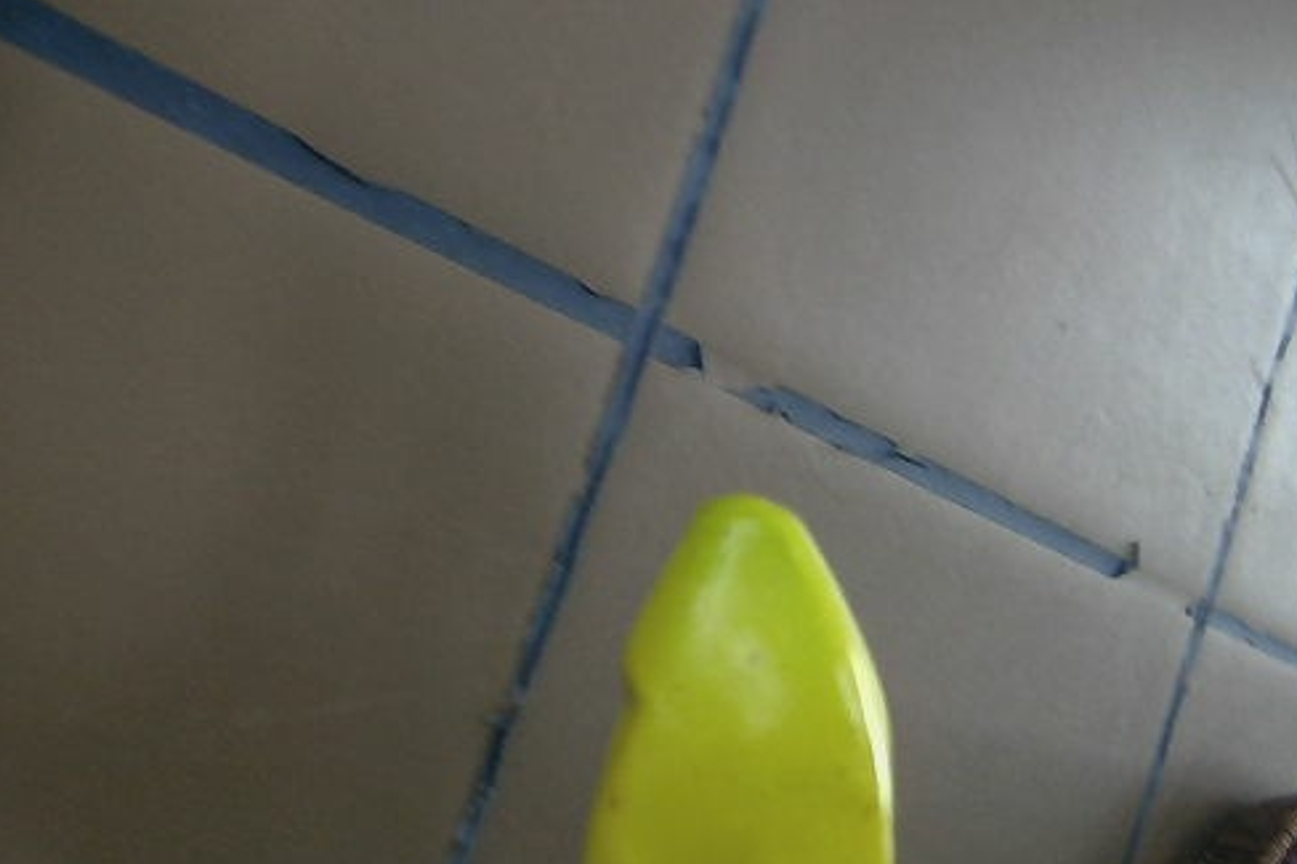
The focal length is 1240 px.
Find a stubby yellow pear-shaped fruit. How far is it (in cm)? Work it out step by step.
Pixel: (745, 812)
Opposite edges: (617, 737), (889, 737)
Size in pixels = 889 − 617 = 272 px
Physical size ≈ 2.7 cm
Distance from the camera = focal length × physical size / size in pixels = 1240 × 2.7 / 272 = 12.3 cm
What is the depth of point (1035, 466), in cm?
48.2
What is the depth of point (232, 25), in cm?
26.0
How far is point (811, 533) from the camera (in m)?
0.40
